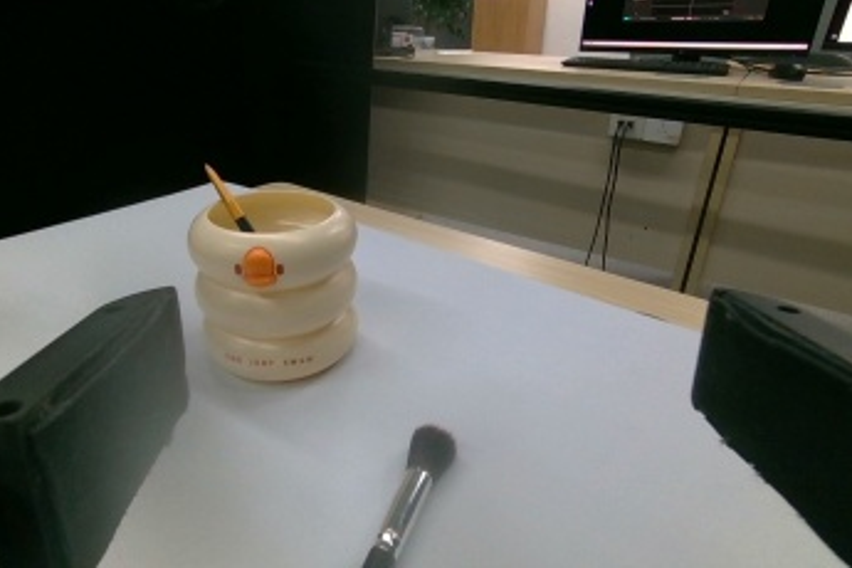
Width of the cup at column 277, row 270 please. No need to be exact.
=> 10cm
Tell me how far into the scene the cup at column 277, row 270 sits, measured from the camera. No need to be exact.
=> 29cm
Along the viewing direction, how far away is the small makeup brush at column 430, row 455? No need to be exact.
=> 27cm
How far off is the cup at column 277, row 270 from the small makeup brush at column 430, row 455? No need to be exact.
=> 13cm
